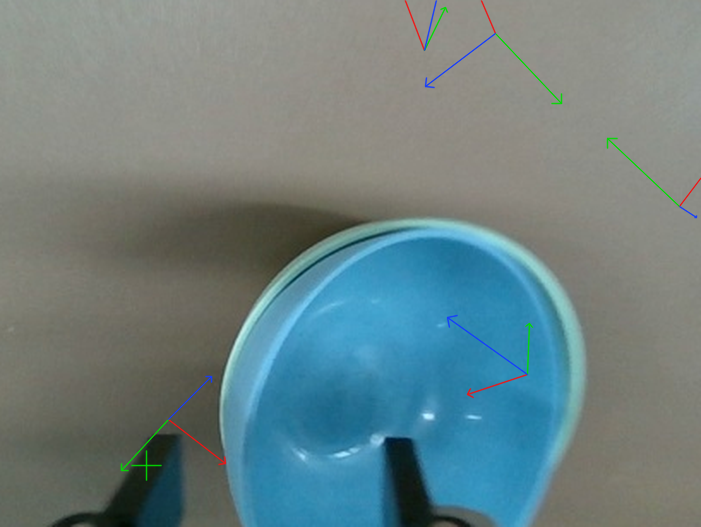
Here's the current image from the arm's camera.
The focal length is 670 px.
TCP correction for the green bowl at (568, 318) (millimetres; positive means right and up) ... 104, 18
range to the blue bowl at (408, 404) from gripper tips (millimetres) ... 117
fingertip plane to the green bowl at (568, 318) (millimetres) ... 90
